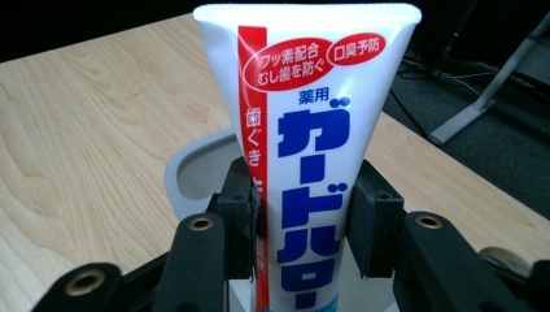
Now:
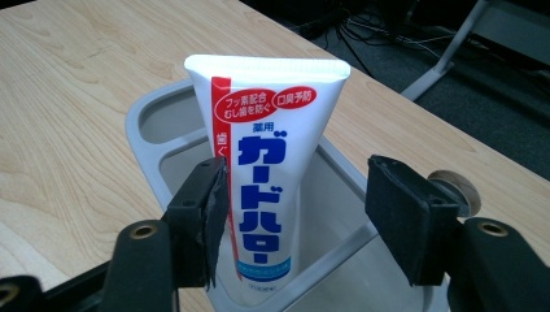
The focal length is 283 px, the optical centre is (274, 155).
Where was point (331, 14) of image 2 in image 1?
hidden
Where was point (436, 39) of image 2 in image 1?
[476, 75]
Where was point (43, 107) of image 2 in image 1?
[84, 147]
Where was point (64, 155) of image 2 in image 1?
[97, 200]
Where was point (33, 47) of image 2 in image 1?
[82, 85]
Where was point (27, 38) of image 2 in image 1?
[79, 76]
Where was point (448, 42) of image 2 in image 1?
[489, 79]
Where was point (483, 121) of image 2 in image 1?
[528, 165]
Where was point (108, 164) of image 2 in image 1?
[138, 213]
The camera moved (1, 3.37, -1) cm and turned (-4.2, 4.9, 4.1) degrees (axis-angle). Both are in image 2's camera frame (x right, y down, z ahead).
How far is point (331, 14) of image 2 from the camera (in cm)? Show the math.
In image 1: hidden, so can't triangulate
Estimated depth: about 148.8 cm
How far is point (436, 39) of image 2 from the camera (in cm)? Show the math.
In image 1: (476, 75)
Lens distortion: small
With the camera's turn undone = (476, 75) rotated by (4.2, -4.9, -4.1) degrees = (439, 44)
Disparity in y = 44 - 39 = 5 px, too small to triangulate
Estimated depth: about 153.7 cm
